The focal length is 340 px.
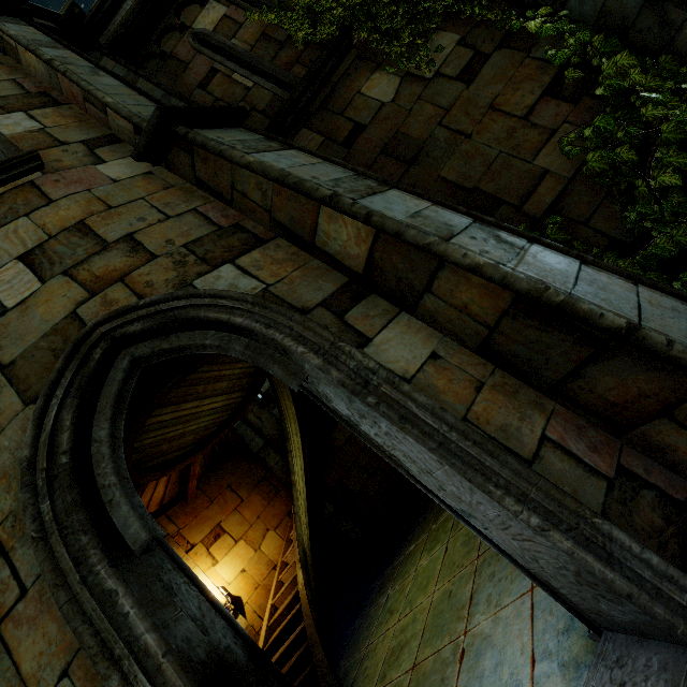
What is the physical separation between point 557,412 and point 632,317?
0.75m

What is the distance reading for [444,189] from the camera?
13.8ft

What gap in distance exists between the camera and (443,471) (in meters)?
2.16

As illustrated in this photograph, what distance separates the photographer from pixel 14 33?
433 cm

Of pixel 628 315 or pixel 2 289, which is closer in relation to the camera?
pixel 628 315

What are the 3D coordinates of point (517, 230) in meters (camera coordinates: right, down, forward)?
(1.37, -0.89, 2.71)

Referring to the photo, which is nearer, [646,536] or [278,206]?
[646,536]

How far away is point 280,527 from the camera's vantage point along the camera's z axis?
10031 millimetres

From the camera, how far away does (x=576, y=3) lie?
12.5 feet

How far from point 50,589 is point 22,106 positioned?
511cm

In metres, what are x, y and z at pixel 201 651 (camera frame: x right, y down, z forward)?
(-0.74, 1.60, 1.78)

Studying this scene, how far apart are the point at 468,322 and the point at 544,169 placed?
270 cm

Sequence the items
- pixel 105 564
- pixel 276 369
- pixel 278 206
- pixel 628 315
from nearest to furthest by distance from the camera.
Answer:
pixel 105 564 → pixel 628 315 → pixel 276 369 → pixel 278 206

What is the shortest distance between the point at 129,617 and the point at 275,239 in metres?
2.78

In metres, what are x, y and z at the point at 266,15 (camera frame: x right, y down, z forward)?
(-1.14, -4.86, 5.09)

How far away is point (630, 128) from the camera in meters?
3.47

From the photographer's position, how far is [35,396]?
2.25 metres

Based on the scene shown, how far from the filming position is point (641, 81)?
3.54 m

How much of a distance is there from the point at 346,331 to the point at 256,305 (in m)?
0.69

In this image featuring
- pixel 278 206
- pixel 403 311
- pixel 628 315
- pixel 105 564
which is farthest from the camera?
pixel 278 206

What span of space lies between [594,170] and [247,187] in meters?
3.46

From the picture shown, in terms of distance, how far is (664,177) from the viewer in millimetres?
3268

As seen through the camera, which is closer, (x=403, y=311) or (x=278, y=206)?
(x=403, y=311)
